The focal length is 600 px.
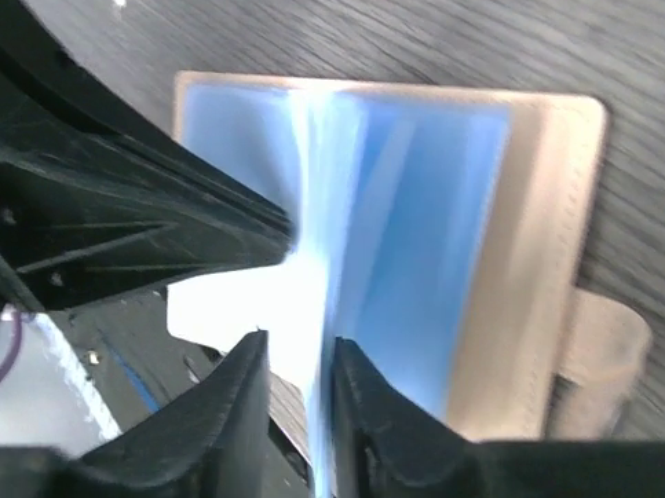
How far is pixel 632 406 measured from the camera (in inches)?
5.13

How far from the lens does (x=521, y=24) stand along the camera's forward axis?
13.6 cm

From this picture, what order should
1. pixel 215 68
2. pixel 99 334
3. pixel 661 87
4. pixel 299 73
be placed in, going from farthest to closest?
pixel 99 334 → pixel 215 68 → pixel 299 73 → pixel 661 87

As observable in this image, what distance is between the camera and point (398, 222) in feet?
0.527

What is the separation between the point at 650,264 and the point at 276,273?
0.377 ft

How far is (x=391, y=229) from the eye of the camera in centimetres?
16.3

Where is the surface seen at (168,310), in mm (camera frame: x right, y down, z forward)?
(-75, 28, 268)

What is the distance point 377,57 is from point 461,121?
1.37 inches

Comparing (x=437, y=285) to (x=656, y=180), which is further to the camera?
(x=437, y=285)

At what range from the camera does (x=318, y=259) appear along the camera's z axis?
0.184m

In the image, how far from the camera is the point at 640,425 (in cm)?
13.0

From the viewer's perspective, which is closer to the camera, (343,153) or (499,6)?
(499,6)

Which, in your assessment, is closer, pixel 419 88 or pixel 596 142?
pixel 596 142

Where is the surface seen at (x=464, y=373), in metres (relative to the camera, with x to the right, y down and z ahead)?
(0.034, 0.032, 0.154)

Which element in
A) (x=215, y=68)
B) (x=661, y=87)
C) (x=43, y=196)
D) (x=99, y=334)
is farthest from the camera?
(x=99, y=334)

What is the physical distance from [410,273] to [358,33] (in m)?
0.068

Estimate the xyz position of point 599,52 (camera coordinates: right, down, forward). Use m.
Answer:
(0.054, -0.040, 0.125)

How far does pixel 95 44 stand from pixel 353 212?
17.9 centimetres

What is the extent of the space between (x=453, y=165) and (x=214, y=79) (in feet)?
0.352

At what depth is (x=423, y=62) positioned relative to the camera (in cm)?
15.5

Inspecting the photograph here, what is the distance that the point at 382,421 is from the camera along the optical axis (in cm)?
8.9

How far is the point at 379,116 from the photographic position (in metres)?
0.162

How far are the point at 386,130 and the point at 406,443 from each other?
0.099m
